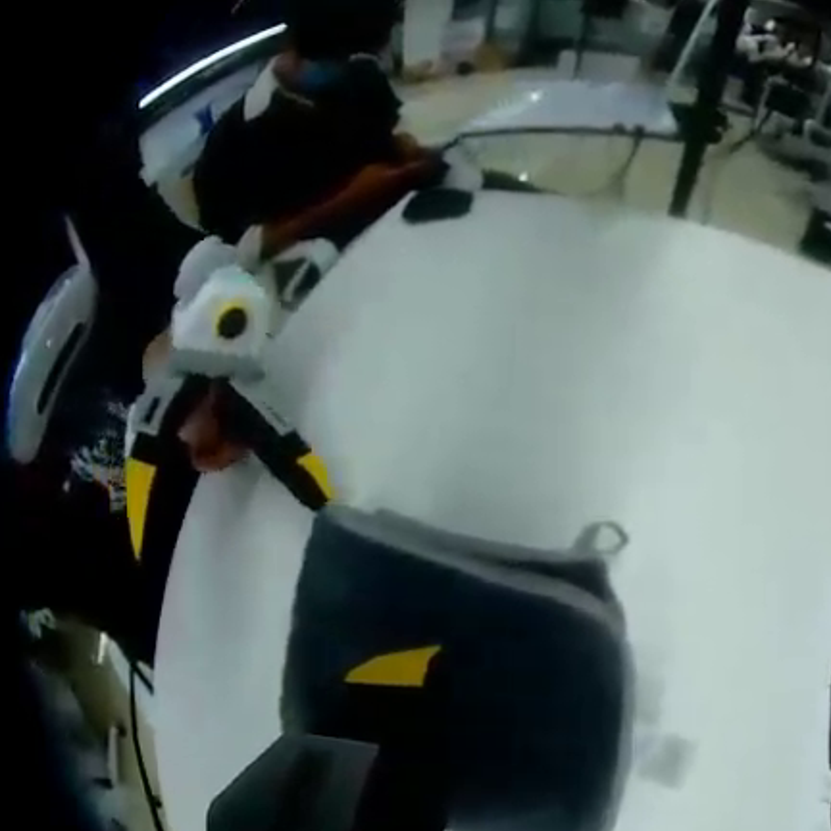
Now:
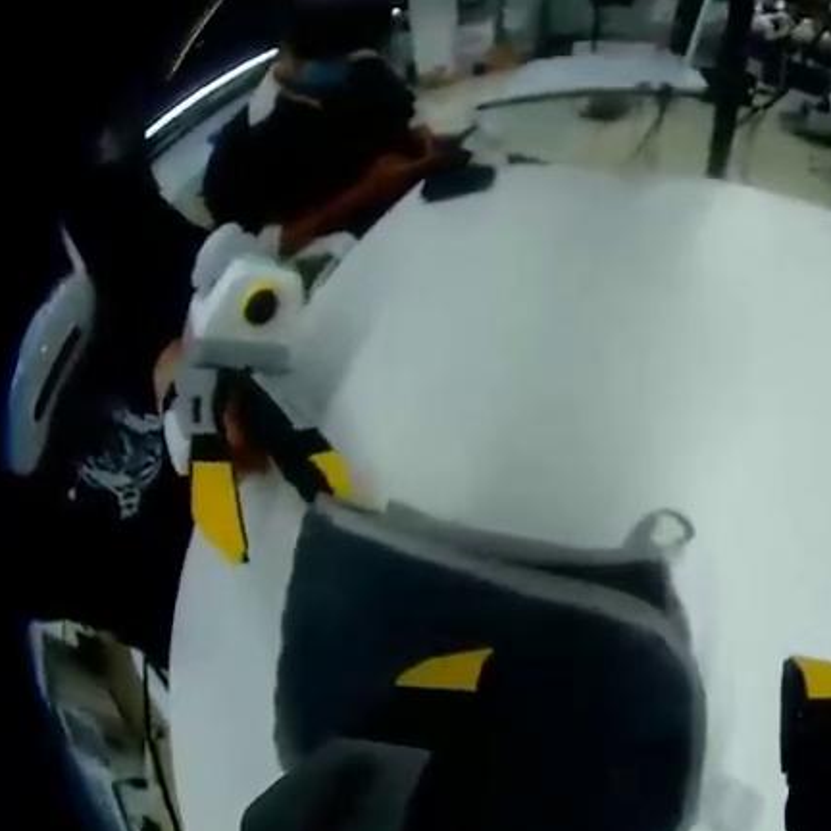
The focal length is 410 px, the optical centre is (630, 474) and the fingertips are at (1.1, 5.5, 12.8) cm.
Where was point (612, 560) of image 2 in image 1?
[562, 559]
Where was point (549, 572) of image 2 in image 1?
[508, 566]
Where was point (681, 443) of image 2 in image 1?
[623, 462]
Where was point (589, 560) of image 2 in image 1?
[543, 559]
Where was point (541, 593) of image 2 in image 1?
[503, 582]
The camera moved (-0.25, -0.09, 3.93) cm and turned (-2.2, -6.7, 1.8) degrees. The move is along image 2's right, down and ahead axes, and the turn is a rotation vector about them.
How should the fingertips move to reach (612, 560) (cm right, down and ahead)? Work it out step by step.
In image 1: (562, 559)
Lens distortion: small
Corrected for the turn = (562, 559) rotated by (2.2, 6.7, -1.8) degrees = (613, 543)
Parallax in y = 543 - 560 = -17 px
Pixels from centre = 543 - 474 = 69 px
Depth = (focal length × move down - pixels from centre × move ahead) / parallax = (410 × (-0.09) - 69 × 3.93) / (-17) = (-36.9 - 271.17) / (-17) = -308.07 / (-17) = 18.1 cm
Right of the camera = (x - centre x) × depth / focal length = (612 - 630) × 18.1 / 410 = -0.8 cm
Down from the camera = (y - centre y) × depth / focal length = (560 - 474) × 18.1 / 410 = 3.8 cm
Offset = (right, down, depth) - fingertips = (-0.8, 3.8, 18.1) - (1.1, 5.5, 12.8) = (-1.9, -1.7, 5.3) cm
Would closing now pinch that exact spot? no
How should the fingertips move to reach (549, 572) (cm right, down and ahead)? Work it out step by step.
In image 1: (508, 566)
Lens distortion: too large to triangulate
Estimated depth ≈ 17.1 cm
Right of the camera ≈ -3.5 cm
Down from the camera ≈ 4.2 cm
Offset = (right, down, depth) - fingertips = (-3.5, 4.2, 17.1) - (1.1, 5.5, 12.8) = (-4.6, -1.3, 4.3) cm
Would closing now pinch that exact spot? no
